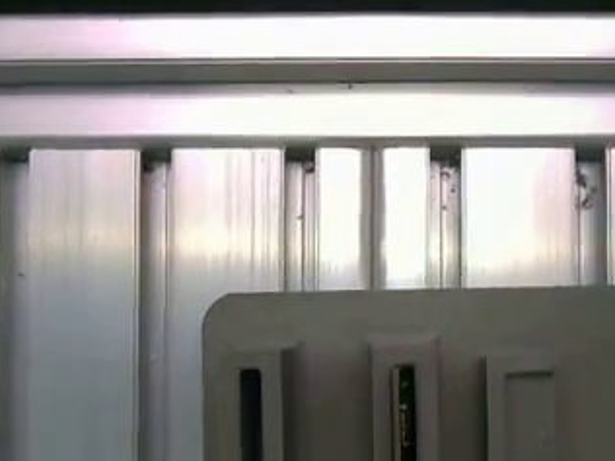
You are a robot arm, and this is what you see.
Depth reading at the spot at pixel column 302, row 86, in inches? 8.7
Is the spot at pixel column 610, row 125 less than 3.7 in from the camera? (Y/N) N
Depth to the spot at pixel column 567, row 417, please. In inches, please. 7.6
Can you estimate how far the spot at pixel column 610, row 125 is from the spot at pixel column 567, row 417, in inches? 3.2
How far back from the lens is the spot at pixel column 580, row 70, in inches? 8.5
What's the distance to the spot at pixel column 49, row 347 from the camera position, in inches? 8.5
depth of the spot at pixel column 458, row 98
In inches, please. 8.6
